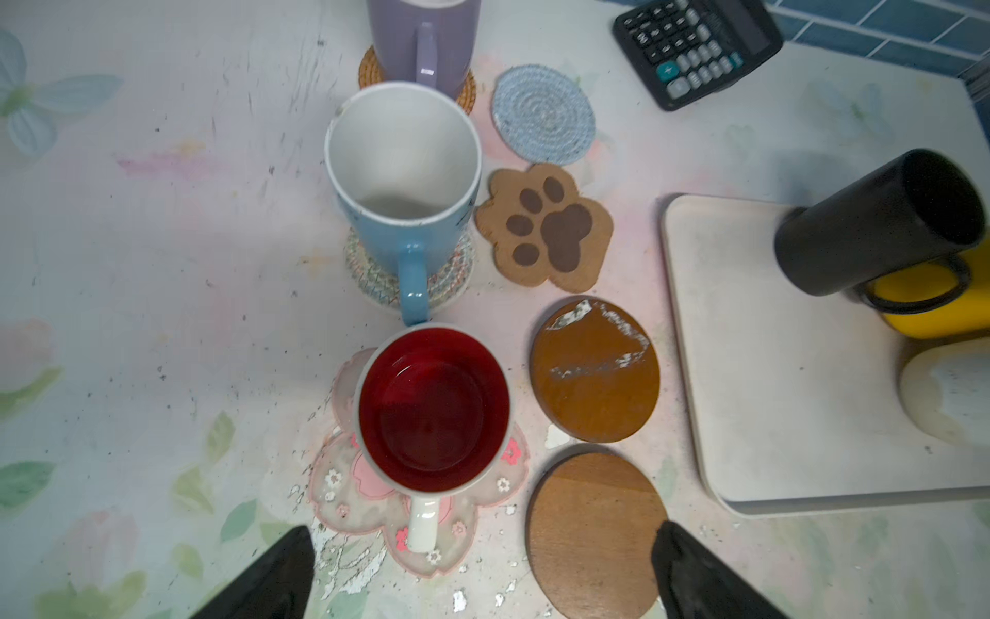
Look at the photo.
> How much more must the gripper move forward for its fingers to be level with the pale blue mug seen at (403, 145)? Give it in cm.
19.1 cm.
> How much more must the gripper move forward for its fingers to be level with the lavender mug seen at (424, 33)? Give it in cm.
24.4 cm.
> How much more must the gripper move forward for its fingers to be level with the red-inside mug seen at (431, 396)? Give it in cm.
14.6 cm.
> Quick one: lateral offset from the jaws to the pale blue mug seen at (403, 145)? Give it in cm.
Left: 4.8 cm.
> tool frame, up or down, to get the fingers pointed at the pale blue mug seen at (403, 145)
Up.
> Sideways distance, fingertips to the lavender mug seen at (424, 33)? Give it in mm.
Left: 37 mm.
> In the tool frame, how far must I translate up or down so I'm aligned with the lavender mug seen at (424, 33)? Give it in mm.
Up: 156 mm.
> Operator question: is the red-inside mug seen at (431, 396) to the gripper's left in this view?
Yes.
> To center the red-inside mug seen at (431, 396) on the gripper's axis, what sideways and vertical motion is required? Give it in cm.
Left: 3.5 cm; down: 6.2 cm.
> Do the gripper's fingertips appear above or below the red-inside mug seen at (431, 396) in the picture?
Below.
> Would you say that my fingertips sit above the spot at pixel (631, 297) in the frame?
No.
